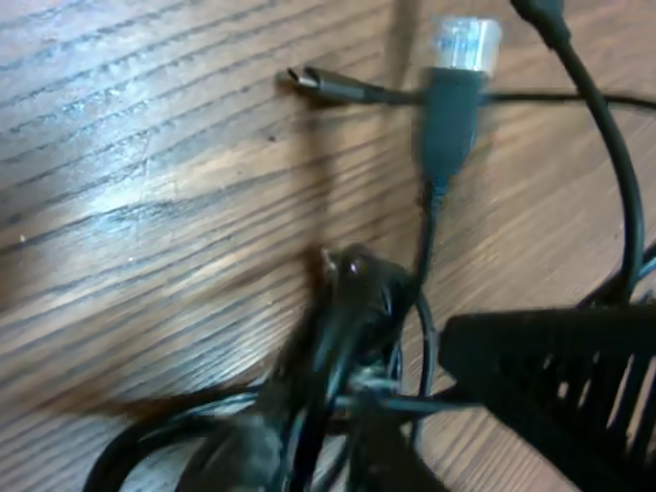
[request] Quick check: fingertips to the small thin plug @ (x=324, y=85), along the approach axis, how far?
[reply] About 9 cm, forward only.
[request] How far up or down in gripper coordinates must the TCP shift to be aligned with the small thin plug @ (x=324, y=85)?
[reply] Move the gripper 5 cm up.
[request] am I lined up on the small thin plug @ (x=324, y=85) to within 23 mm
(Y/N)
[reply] N
